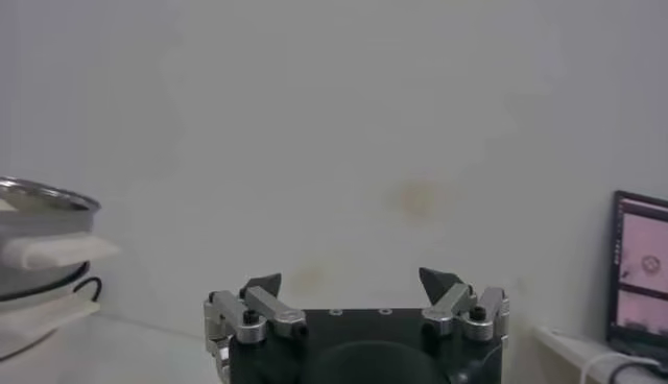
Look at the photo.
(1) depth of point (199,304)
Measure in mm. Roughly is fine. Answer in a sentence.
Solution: It's about 593 millimeters away.
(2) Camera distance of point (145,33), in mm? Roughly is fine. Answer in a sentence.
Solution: Point (145,33) sits about 630 millimeters away.
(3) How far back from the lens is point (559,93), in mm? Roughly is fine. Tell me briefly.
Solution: Approximately 594 millimeters.
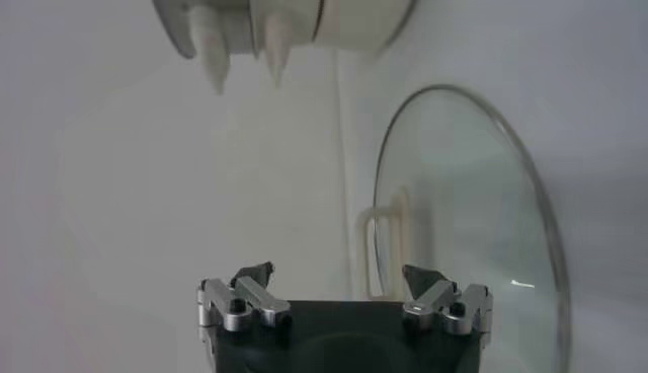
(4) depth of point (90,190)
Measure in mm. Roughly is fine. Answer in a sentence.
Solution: It's about 560 millimeters away.
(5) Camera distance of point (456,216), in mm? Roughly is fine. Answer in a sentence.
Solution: Point (456,216) sits about 279 millimeters away.
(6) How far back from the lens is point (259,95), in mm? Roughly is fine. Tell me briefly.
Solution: Approximately 584 millimeters.
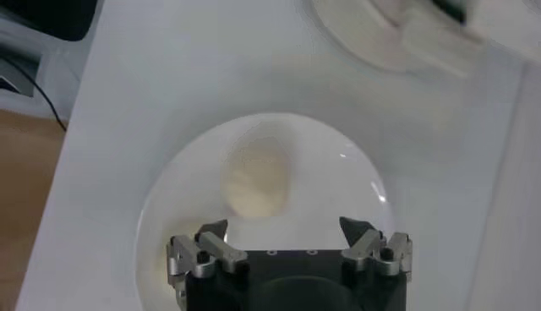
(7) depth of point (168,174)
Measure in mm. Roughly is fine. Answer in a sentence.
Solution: It's about 297 millimeters away.
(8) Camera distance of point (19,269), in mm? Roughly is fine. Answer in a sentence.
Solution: Point (19,269) sits about 950 millimeters away.
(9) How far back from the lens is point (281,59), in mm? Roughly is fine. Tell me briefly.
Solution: Approximately 346 millimeters.
